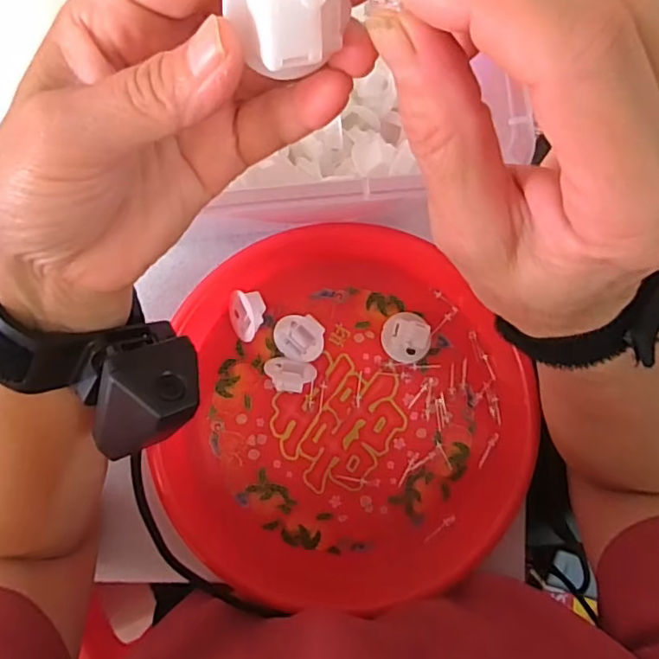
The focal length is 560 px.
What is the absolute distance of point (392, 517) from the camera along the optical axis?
37.4 centimetres

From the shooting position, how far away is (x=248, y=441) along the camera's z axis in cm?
37.2

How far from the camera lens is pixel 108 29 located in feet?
0.529

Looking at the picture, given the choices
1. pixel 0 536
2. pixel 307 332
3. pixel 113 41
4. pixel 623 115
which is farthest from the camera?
pixel 307 332

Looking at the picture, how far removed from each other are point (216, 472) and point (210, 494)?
0.014 metres

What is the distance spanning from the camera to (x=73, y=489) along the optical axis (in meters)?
0.291

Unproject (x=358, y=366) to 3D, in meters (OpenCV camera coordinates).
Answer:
(0.019, 0.024, 0.374)

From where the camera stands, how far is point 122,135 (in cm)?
15.1

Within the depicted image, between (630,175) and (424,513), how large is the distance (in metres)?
0.304

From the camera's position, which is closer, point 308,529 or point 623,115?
point 623,115

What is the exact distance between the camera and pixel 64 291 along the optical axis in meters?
0.199

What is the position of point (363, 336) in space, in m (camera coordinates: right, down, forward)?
(0.023, 0.005, 0.375)

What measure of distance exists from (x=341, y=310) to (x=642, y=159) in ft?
0.890

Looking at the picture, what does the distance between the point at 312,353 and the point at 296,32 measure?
0.246 m

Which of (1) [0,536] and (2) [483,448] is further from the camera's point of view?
(2) [483,448]

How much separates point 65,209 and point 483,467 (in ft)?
0.998

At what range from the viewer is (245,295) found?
35.1 centimetres

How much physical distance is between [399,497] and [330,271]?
0.157 metres

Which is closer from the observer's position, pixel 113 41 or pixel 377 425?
pixel 113 41

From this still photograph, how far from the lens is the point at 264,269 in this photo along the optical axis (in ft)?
1.205

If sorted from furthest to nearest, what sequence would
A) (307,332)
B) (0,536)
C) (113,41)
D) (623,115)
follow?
1. (307,332)
2. (0,536)
3. (113,41)
4. (623,115)

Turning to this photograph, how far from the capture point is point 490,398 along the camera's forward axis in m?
0.376

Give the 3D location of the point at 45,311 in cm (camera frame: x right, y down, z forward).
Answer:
(-10.4, -0.7, 20.7)
